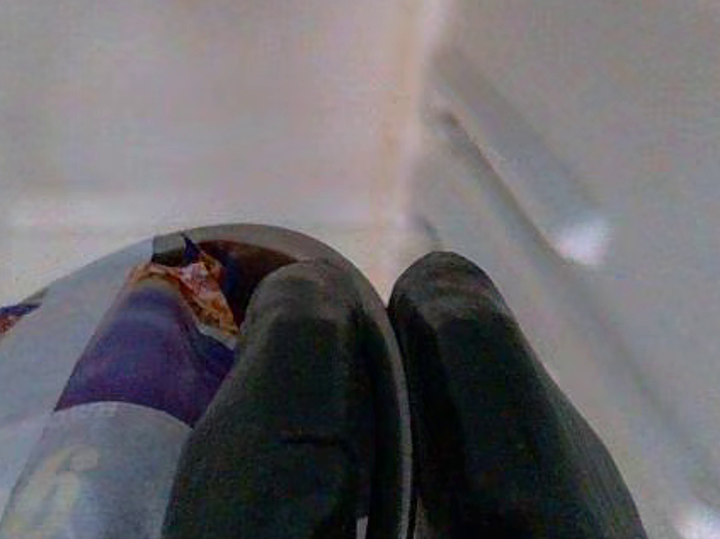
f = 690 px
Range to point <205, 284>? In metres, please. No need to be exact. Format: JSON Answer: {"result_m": 0.13}
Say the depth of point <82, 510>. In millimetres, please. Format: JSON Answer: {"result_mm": 88}
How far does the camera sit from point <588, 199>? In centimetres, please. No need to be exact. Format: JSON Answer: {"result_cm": 19}
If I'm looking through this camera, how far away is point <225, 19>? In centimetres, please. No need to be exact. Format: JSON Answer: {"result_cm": 29}
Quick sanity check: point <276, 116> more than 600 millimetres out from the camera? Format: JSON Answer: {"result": false}
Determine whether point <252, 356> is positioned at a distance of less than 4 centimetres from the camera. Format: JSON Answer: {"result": false}
